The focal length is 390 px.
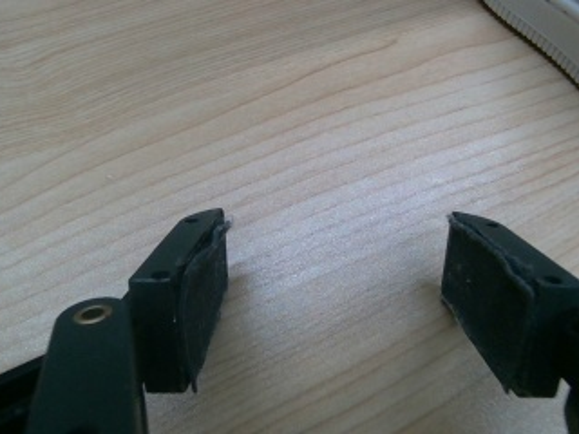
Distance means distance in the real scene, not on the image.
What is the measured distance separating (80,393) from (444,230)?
10.0 cm

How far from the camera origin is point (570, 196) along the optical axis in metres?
0.12

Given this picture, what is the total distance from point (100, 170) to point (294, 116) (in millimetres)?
67

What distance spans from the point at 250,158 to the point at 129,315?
3.00 inches

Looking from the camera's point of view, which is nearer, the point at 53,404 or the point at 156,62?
the point at 53,404

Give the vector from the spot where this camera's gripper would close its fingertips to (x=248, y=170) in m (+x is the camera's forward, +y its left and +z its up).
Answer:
(0.015, 0.025, 0.023)

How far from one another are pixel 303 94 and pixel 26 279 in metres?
0.11

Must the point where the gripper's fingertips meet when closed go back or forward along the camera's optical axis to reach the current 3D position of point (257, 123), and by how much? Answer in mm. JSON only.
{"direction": "forward", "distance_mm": 25}

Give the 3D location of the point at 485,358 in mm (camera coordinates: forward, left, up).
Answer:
(76, -38, -28)

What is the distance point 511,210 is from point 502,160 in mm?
20

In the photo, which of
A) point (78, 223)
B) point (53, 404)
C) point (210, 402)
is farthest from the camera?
point (78, 223)

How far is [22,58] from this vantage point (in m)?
0.16

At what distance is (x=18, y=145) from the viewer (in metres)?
0.13

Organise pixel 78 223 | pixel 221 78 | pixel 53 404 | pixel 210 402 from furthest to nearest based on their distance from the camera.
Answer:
pixel 221 78 → pixel 78 223 → pixel 210 402 → pixel 53 404

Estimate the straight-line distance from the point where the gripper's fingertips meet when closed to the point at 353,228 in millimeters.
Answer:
9

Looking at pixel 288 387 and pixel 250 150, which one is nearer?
pixel 288 387

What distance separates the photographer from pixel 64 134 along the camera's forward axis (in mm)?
137

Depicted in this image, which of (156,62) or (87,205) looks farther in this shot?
(156,62)

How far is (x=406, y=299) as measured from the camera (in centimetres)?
10.6

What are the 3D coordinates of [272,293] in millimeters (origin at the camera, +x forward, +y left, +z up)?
(107, 5, -21)

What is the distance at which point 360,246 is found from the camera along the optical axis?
0.374 ft

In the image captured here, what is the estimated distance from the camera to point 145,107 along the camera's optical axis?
0.469 ft

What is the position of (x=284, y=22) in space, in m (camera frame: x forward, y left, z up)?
(0.168, 0.002, 0.083)

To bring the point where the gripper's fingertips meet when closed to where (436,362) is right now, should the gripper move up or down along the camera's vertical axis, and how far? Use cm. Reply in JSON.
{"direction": "down", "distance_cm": 2.9}

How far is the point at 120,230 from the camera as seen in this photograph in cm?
11.8

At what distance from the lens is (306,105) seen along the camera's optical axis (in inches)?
5.61

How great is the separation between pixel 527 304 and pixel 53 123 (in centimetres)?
15.2
